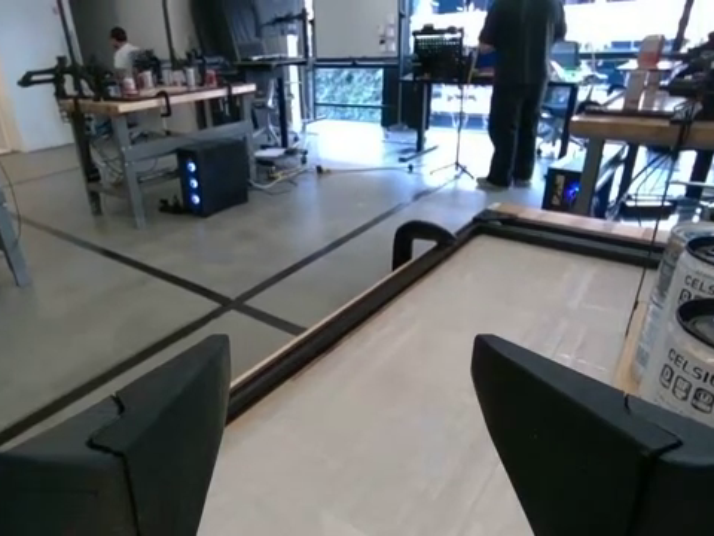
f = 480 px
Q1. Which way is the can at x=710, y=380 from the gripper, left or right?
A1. For the can at x=710, y=380, it's right.

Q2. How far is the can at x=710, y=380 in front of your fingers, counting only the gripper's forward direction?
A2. Around 8.0 centimeters forward.

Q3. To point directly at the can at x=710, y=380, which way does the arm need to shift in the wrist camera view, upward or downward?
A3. Down.

